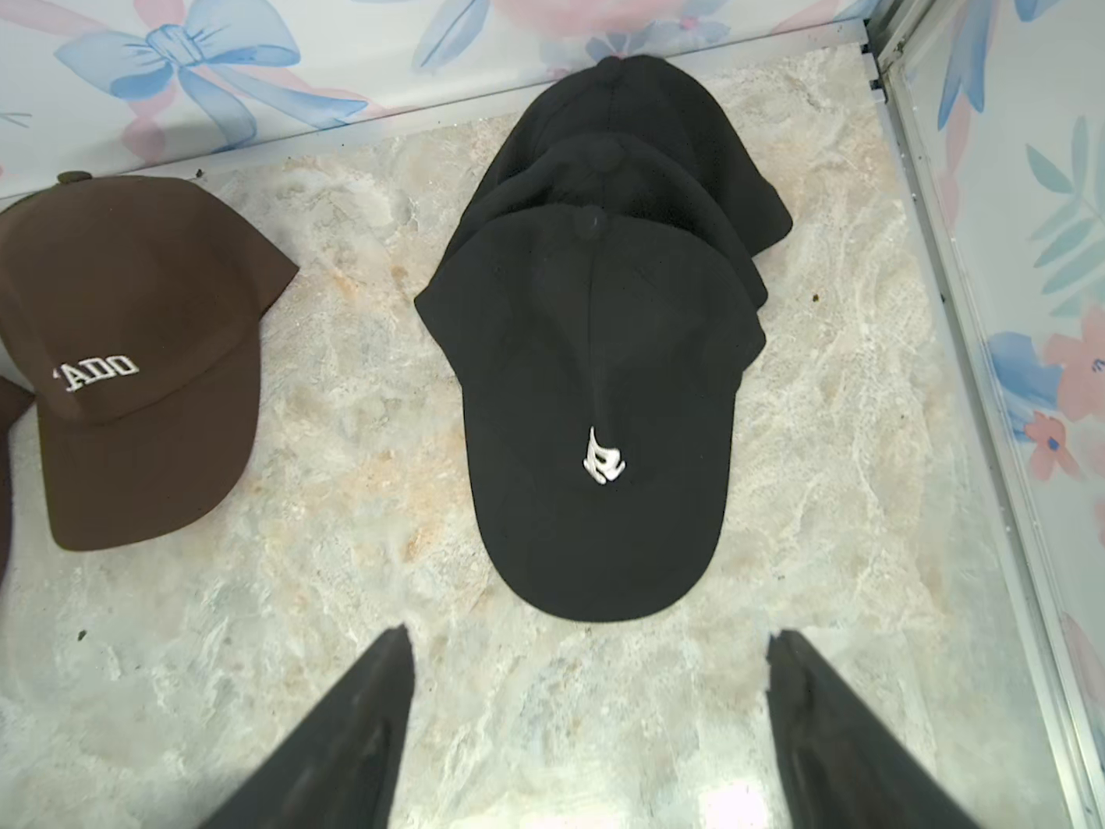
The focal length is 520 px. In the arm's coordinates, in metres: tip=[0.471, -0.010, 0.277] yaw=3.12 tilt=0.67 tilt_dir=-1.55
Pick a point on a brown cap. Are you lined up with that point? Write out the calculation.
Brown cap: at (129, 281)
Spot straight below the gripper: (614, 532)
Gap right in the image ~ -0.288 m
Gap up in the image ~ 0.136 m
Image right, in the arm's axes = (cos(yaw), sin(yaw)) = (cos(3.12), sin(3.12)) = (-1.000, 0.022)
Image up, in the arm's axes = (-sin(yaw), cos(yaw)) = (-0.022, -1.000)
Move = gap right * image right + gap up * image up = -0.288 * (-1.000, 0.022) + 0.136 * (-0.022, -1.000) = (0.285, -0.142) m
New position = tip + move = (0.471, -0.010) + (0.285, -0.142) = (0.756, -0.152) m
Length of the move = sqrt(0.285**2 + (-0.142)**2) = 0.318 m
Lined up (within 0.02 m)? 0.318 >= 0.02, so no
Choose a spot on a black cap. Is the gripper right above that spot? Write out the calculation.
Black cap: at (587, 313)
Spot straight below the gripper: (614, 532)
Gap right in the image ~ -0.012 m
Gap up in the image ~ 0.100 m
Image right, in the arm's axes = (cos(yaw), sin(yaw)) = (cos(3.12), sin(3.12)) = (-1.000, 0.022)
Image up, in the arm's axes = (-sin(yaw), cos(yaw)) = (-0.022, -1.000)
Move = gap right * image right + gap up * image up = -0.012 * (-1.000, 0.022) + 0.100 * (-0.022, -1.000) = (0.010, -0.100) m
New position = tip + move = (0.471, -0.010) + (0.010, -0.100) = (0.481, -0.110) m
Length of the move = sqrt(0.010**2 + (-0.100)**2) = 0.100 m
Lined up (within 0.02 m)? 0.100 >= 0.02, so no
